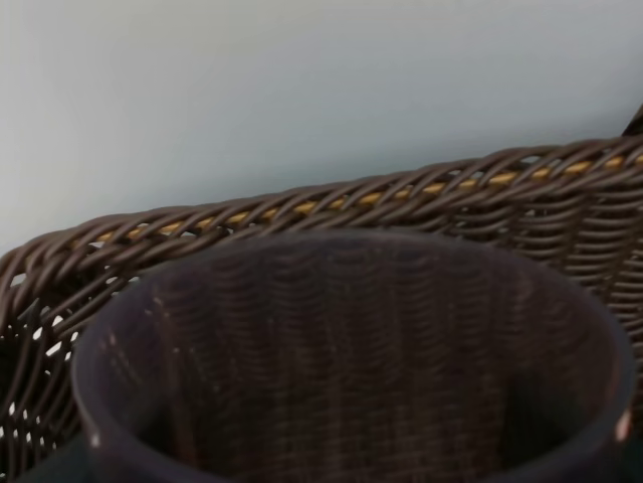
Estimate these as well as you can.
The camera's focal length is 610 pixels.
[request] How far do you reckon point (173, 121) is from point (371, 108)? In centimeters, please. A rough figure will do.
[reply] ~10 cm.
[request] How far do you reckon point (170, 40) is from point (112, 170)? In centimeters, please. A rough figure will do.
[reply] ~7 cm.
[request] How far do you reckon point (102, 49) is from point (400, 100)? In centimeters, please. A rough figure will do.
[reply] ~14 cm.
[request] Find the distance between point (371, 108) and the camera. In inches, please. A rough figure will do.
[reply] ~12 in.
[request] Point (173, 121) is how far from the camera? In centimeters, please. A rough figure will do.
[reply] ~30 cm.
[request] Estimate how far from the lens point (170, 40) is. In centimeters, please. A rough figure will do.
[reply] ~29 cm.
